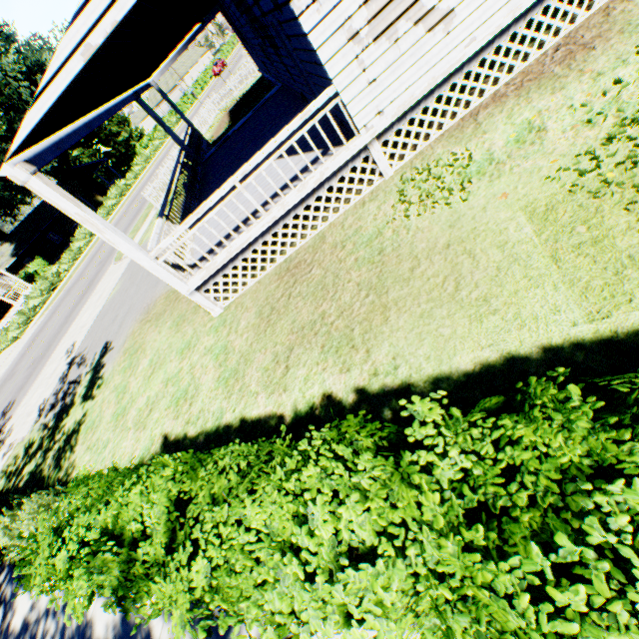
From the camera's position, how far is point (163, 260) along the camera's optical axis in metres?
6.76

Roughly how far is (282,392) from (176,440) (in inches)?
102

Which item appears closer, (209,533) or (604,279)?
(209,533)

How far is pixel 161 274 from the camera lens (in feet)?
22.5

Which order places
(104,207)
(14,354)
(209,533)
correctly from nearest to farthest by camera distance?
(209,533)
(14,354)
(104,207)

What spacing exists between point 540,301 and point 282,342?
393cm

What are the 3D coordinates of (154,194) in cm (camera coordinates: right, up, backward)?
(-1026, 778, -1984)

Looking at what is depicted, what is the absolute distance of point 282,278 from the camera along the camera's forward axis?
7051 millimetres

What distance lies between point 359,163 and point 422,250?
2.65 meters

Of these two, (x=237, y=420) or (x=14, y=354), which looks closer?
(x=237, y=420)

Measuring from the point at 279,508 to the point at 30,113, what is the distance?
21.3ft

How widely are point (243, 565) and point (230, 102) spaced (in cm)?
3427

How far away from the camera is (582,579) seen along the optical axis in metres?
1.32

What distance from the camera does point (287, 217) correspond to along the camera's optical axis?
22.4 feet

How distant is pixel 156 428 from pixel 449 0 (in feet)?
30.7

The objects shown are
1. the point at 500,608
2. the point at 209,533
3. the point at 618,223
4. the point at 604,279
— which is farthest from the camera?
the point at 618,223

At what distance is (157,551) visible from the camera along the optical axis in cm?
253

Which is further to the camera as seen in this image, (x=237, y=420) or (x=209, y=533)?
(x=237, y=420)

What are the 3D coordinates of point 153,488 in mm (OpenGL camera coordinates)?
(-1518, -1546, -2918)

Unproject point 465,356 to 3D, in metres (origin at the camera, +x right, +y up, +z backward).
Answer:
(1.70, -0.43, -3.71)

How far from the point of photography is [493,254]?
4234mm

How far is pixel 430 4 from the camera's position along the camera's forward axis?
199 inches

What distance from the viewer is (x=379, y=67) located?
5438mm
